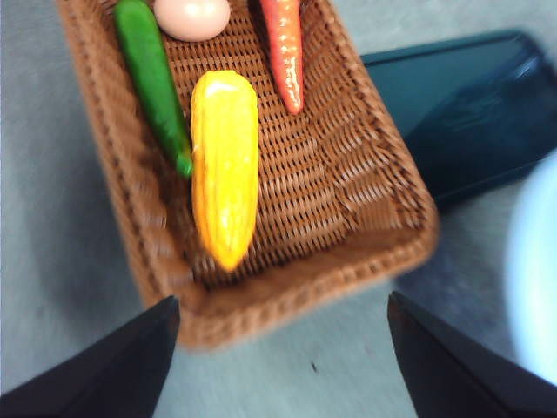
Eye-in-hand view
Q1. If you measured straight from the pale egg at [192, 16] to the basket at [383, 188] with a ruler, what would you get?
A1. Estimated: 200 millimeters.

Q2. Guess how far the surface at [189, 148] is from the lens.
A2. It's 264 millimeters away.

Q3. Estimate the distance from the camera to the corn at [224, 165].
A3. The camera is 258 millimeters from the corn at [224, 165].

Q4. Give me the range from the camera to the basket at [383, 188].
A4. The depth is 293 millimeters.

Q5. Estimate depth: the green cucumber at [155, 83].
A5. Close to 287 millimeters.

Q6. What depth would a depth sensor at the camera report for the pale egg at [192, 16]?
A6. About 311 millimeters from the camera.

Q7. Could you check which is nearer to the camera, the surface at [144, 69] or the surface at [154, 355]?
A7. That's the surface at [154, 355].

